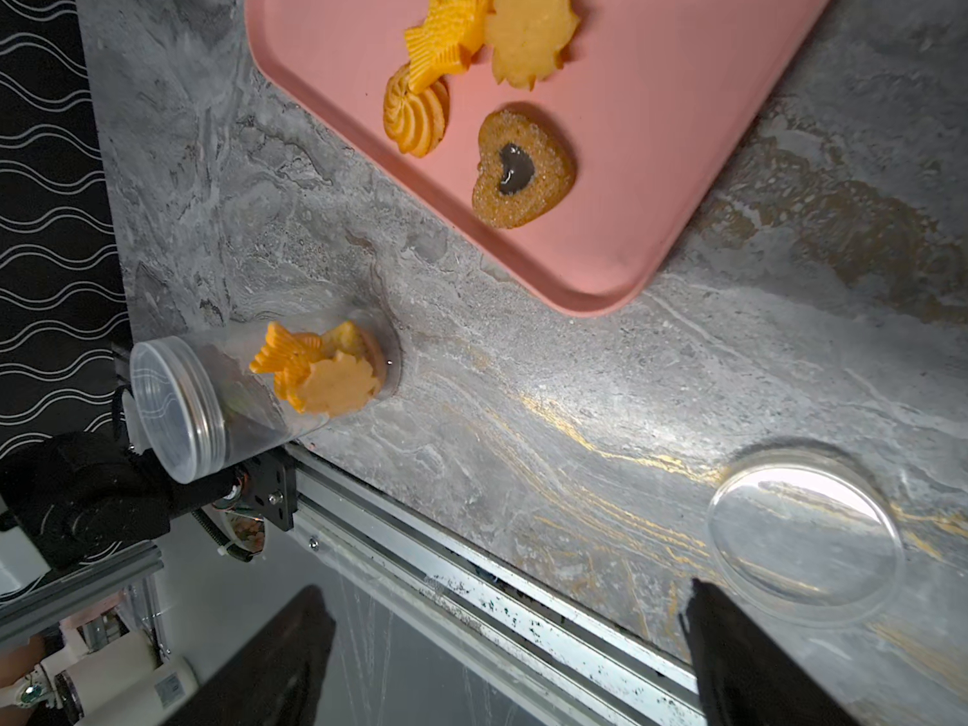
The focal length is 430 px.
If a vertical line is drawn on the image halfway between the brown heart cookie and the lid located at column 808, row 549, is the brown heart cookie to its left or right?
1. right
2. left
2
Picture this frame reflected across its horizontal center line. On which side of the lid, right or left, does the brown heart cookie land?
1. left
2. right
1
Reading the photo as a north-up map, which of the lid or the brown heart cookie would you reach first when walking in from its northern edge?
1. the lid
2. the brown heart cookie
2
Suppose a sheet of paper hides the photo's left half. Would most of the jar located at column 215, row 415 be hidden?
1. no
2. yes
2
